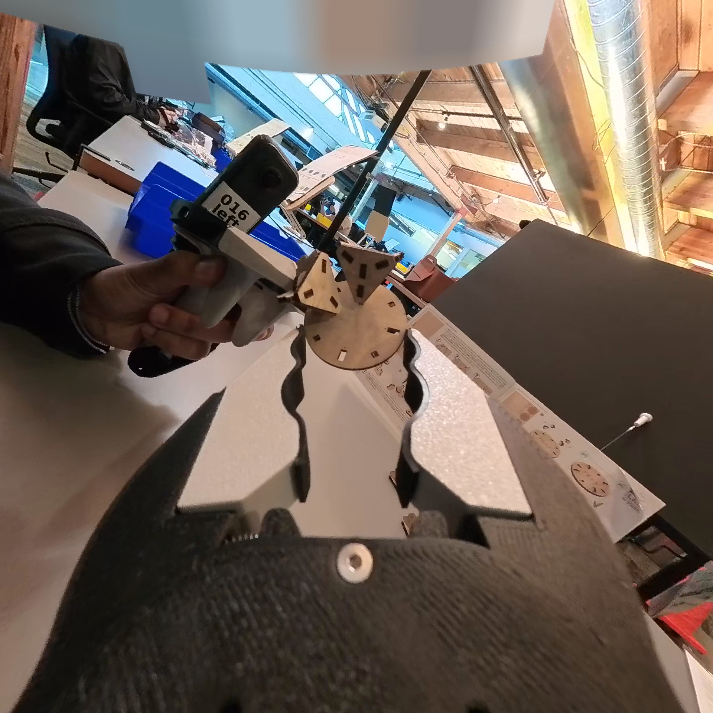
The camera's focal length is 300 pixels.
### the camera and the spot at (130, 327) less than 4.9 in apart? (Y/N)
N

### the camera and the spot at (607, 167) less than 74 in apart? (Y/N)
N

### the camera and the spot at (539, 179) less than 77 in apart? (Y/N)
N

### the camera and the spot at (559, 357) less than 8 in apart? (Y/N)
N

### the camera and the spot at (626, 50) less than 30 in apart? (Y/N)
N

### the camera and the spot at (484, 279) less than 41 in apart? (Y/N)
Y

